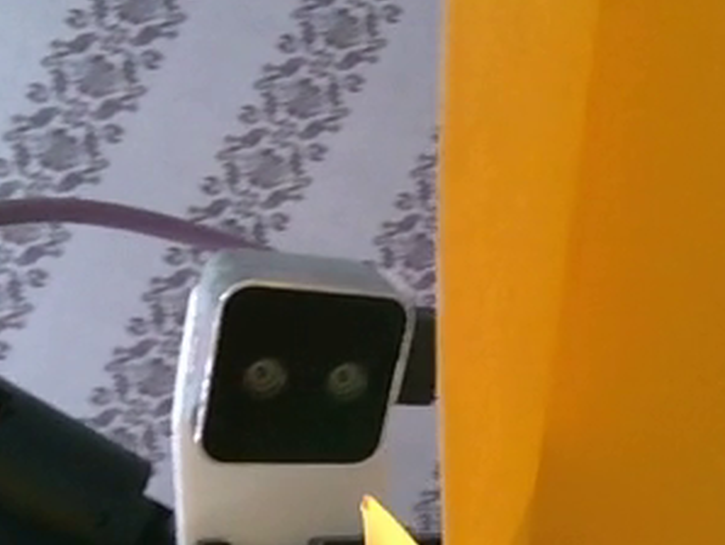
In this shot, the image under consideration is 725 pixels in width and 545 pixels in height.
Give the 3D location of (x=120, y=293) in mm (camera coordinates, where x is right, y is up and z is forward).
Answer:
(-179, -17, 740)

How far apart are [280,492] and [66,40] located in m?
0.61

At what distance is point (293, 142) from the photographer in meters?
0.75

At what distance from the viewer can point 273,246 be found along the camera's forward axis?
75.4cm

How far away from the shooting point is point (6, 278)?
73.4 cm

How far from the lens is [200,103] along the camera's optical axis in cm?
74.2

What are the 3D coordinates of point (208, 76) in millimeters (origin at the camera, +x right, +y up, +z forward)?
(-113, 146, 741)

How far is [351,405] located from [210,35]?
594 millimetres

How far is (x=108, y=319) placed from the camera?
2.428 feet

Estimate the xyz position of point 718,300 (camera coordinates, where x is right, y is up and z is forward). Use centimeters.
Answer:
(6.4, -0.5, 16.7)

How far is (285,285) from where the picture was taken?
18.0cm

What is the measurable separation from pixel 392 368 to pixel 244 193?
22.53 inches

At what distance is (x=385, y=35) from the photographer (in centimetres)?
75.2

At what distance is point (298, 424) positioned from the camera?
0.622 ft

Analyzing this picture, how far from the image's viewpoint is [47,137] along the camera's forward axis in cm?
73.2
